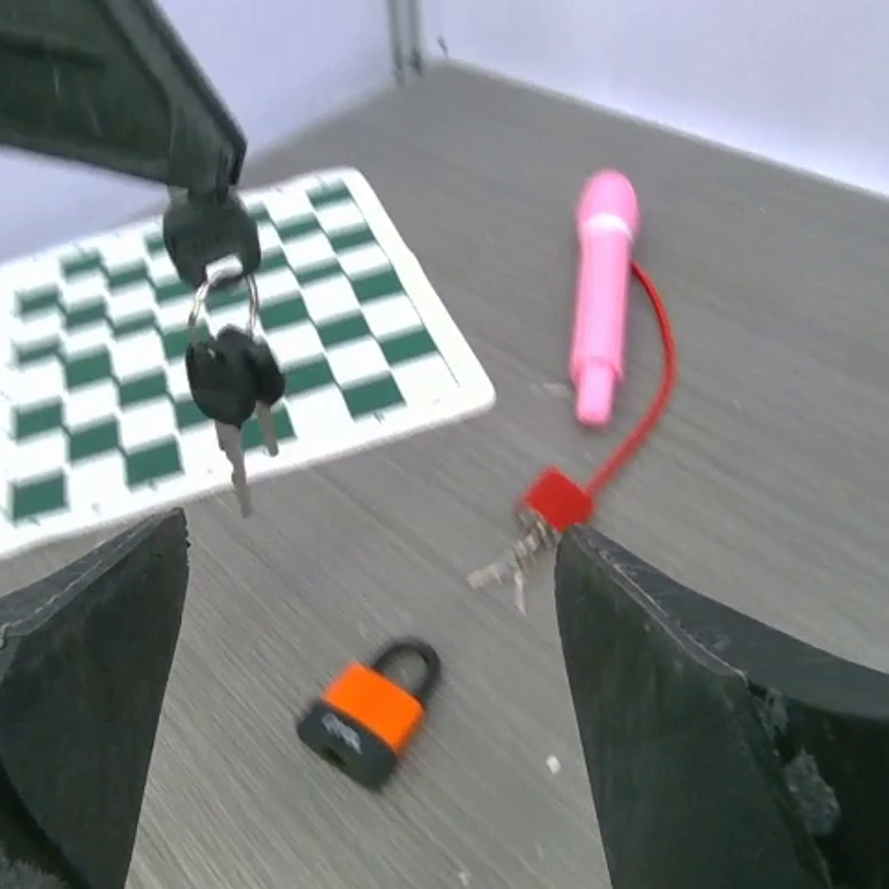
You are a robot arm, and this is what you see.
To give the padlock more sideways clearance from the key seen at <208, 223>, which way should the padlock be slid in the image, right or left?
right

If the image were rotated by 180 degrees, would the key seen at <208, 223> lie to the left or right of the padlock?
right

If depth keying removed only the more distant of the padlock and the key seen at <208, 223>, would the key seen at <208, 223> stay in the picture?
yes

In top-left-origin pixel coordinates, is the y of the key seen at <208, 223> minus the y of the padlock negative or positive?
negative

